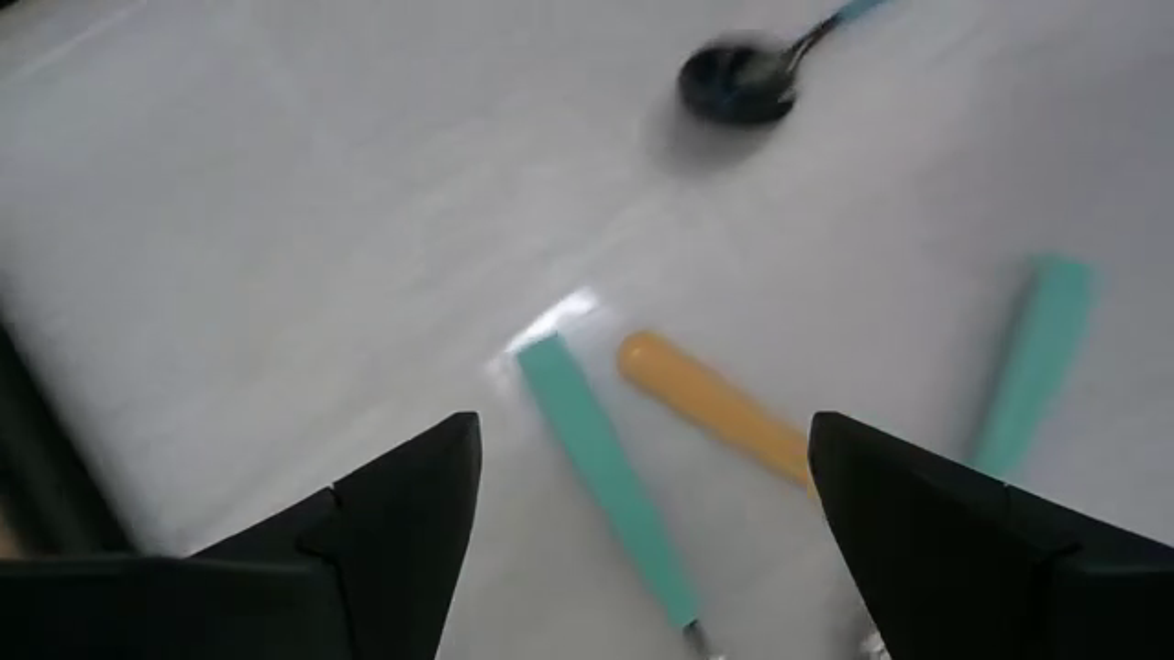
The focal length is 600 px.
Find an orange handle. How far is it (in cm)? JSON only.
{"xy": [666, 373], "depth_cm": 22.0}
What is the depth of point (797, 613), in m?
0.21
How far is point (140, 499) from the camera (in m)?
0.22
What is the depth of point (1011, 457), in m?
0.21
